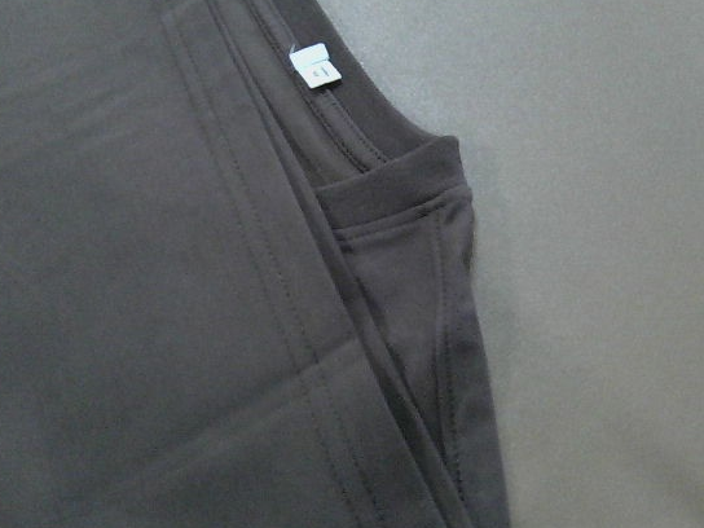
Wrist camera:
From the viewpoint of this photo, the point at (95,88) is 23.0 cm away.
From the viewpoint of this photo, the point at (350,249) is 18.9 cm away.
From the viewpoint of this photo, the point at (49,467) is 17.6 cm away.
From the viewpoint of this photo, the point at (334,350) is 17.5 cm away.
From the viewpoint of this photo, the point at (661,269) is 17.4 cm away.
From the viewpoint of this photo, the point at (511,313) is 17.6 cm away.
